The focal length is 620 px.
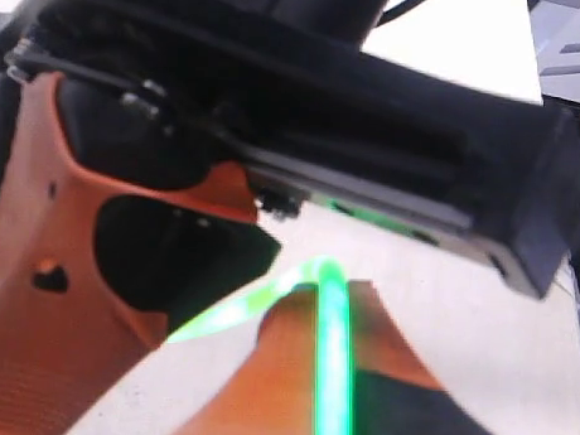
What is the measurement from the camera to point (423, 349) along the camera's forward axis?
1.193 ft

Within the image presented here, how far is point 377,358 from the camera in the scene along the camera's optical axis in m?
0.089

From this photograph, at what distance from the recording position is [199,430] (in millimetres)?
72

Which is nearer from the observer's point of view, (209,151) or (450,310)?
(209,151)

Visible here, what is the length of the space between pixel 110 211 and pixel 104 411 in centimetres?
23.5

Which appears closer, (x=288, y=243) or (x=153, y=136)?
(x=153, y=136)

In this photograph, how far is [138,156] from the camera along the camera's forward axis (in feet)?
0.390

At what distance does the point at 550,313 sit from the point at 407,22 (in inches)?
11.76

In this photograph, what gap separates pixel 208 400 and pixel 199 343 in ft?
0.106

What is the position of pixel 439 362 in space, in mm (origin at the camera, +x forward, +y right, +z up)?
(360, 85, -82)

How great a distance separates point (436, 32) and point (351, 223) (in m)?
0.240

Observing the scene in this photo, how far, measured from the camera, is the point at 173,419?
1.071ft

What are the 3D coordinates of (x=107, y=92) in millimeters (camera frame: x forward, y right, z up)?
(119, -35, 24)

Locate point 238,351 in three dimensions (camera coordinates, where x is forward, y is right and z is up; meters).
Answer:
(0.352, -0.028, -0.073)

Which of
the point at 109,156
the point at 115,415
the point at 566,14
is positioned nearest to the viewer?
the point at 109,156

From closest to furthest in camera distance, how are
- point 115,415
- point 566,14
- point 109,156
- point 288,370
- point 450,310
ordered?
point 288,370, point 109,156, point 115,415, point 450,310, point 566,14

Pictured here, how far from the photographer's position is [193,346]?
0.352 metres

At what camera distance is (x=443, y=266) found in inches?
15.81

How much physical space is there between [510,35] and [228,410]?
0.559m

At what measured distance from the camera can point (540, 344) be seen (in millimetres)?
373

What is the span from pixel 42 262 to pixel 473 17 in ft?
1.763

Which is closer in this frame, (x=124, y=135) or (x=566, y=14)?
(x=124, y=135)

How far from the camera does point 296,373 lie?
8.5 centimetres
